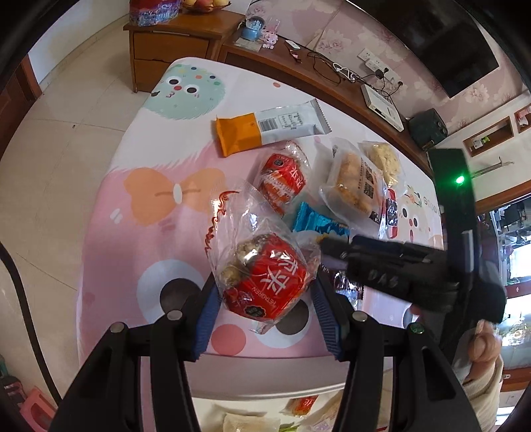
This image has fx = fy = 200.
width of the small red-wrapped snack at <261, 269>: 6.0 centimeters.
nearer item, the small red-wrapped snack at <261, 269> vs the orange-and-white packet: The small red-wrapped snack.
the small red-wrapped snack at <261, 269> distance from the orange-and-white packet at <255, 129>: 16.7 centimeters.
